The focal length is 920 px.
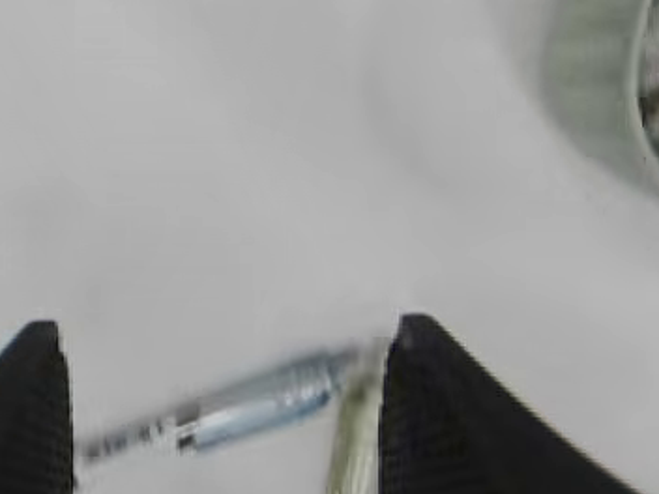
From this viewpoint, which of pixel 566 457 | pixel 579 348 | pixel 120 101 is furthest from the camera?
pixel 579 348

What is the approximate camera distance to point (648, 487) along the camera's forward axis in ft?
1.003

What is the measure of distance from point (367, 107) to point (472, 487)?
19.9 cm

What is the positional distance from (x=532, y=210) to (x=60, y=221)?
0.144 meters

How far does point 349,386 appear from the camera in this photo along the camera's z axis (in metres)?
0.287

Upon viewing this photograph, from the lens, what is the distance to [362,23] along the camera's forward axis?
0.905 ft

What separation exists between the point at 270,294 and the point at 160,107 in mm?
67

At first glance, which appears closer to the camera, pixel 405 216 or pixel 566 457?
pixel 566 457

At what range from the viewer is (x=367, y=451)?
0.940ft

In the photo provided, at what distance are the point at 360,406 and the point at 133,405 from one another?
0.069 metres

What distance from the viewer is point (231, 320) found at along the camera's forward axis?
28.5 cm

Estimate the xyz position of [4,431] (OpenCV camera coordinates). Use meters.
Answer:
(-0.031, 0.017, 0.087)

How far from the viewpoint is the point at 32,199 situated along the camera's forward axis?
274 millimetres

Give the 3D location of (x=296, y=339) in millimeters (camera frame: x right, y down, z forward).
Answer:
(-10, 28, 288)

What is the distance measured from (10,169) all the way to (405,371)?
0.197 meters

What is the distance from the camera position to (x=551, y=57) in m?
0.279

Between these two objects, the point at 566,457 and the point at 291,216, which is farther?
the point at 291,216

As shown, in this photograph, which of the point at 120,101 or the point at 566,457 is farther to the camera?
the point at 120,101

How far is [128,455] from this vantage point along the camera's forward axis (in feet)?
0.916

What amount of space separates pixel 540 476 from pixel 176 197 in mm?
205

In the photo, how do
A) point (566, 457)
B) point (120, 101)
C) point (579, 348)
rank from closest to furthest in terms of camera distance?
point (566, 457) < point (120, 101) < point (579, 348)

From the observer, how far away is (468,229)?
288mm

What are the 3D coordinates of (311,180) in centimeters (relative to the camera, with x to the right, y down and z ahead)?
(-0.5, -2.0, 28.1)
